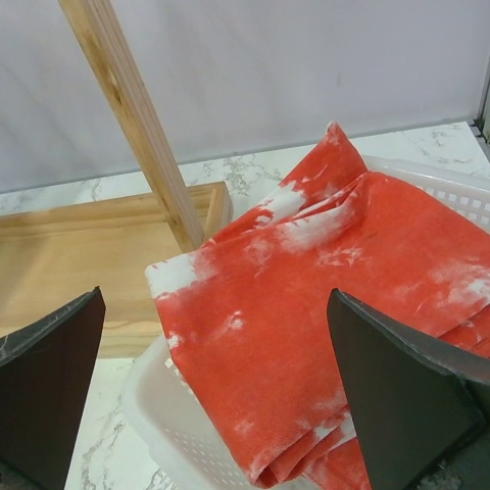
To place the white basket at (163, 410) at the horizontal centre of the image, should we move it left or right?
[a] left
[b] right
=> b
Direction in the image for moving the cloth at (240, 301) to the white basket at (163, 410)? Select up or down.
[a] down
[b] up
=> a
Which horizontal direction in the frame leads the cloth at (240, 301) to the white basket at (163, 410)?
[a] right
[b] left
=> b
